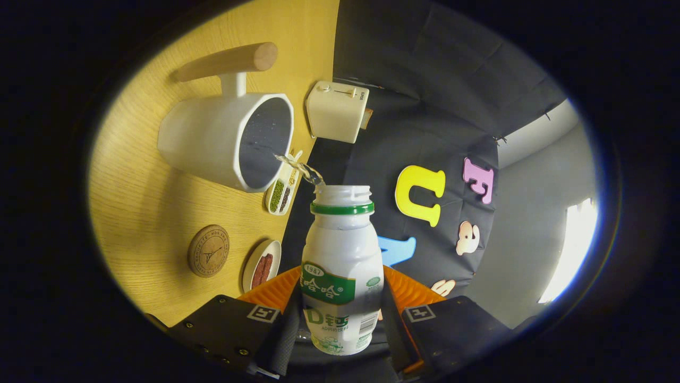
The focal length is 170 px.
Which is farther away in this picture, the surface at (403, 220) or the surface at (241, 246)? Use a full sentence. Of the surface at (403, 220) and the surface at (241, 246), the one sitting further away is the surface at (403, 220).
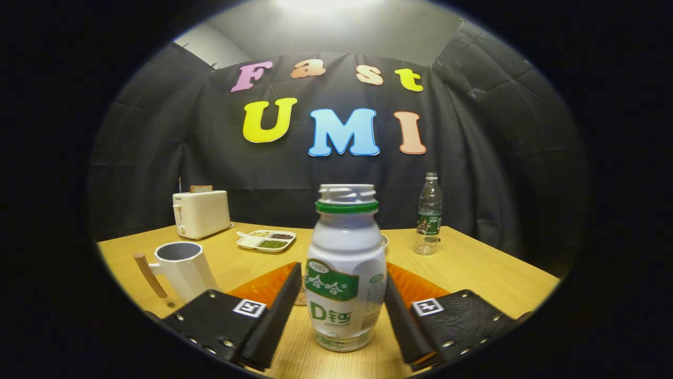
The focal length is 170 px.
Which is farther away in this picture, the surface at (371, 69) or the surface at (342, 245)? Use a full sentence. Of the surface at (371, 69) and the surface at (342, 245), the one sitting further away is the surface at (371, 69).
